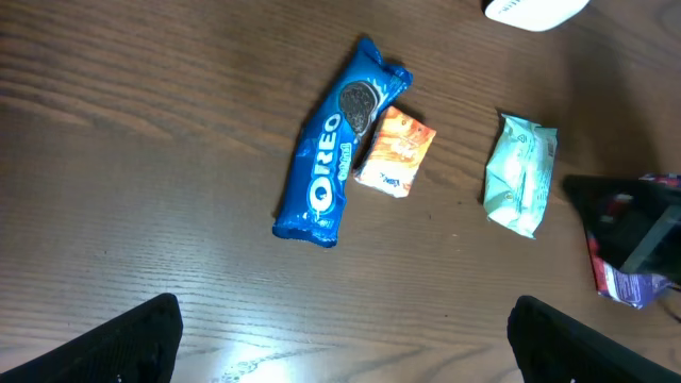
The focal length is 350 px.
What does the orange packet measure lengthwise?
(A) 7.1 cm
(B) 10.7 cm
(A)
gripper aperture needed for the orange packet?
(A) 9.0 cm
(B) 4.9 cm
(B)
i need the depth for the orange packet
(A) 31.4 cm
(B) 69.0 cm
(A)
